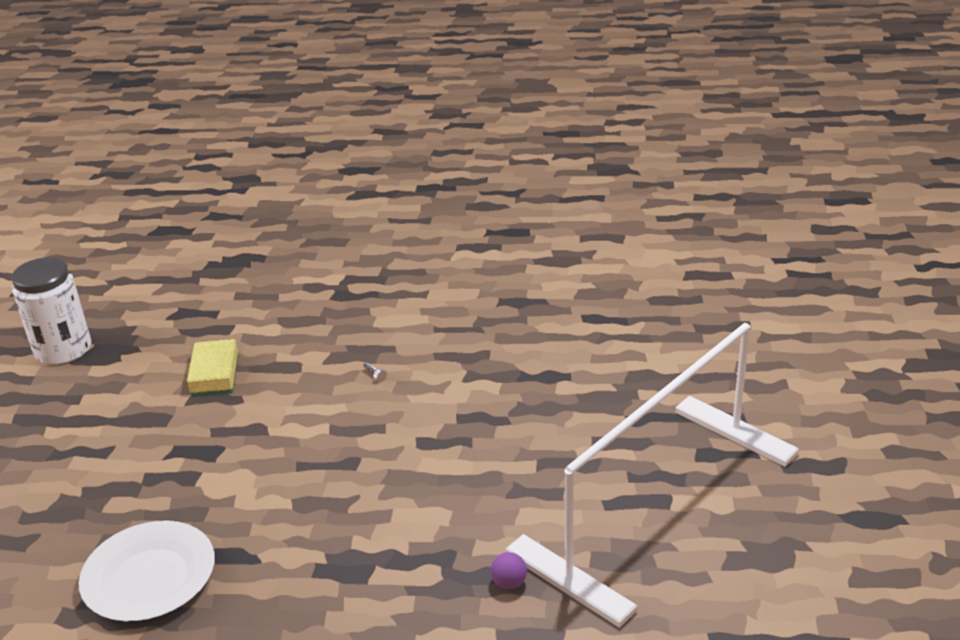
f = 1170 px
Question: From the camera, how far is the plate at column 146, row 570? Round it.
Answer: 4 feet

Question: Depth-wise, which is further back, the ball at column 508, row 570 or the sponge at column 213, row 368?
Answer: the sponge

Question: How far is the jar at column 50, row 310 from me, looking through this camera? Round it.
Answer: 5 feet

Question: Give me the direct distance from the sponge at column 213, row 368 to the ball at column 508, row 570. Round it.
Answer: 2 feet

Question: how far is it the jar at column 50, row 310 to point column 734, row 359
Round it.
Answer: 3 feet

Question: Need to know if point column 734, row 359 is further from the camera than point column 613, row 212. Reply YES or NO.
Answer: NO

